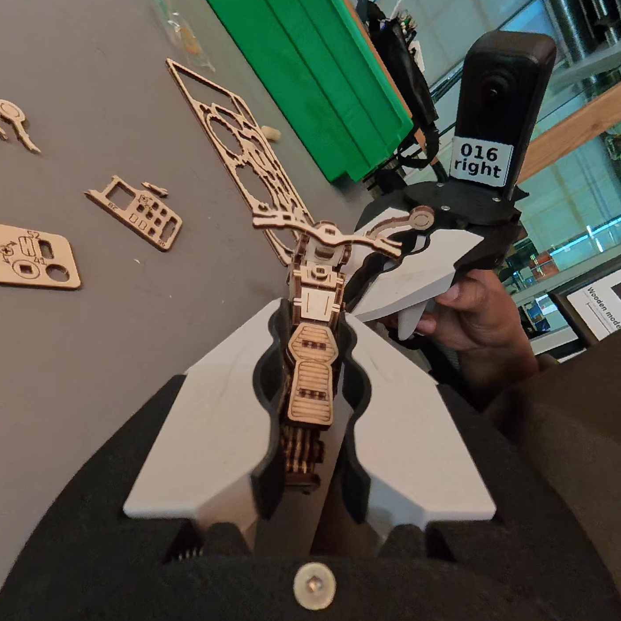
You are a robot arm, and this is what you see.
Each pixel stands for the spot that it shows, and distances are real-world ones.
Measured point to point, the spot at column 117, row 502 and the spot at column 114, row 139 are 7.4 in apart.
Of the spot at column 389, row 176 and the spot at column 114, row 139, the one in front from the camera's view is the spot at column 114, row 139.
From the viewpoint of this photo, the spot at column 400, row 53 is 56.3 in away.
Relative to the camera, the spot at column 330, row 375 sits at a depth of 4.8 in.
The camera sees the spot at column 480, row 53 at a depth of 8.1 in.
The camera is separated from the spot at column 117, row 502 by 2.5 in.
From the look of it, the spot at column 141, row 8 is 11.3 in from the camera.
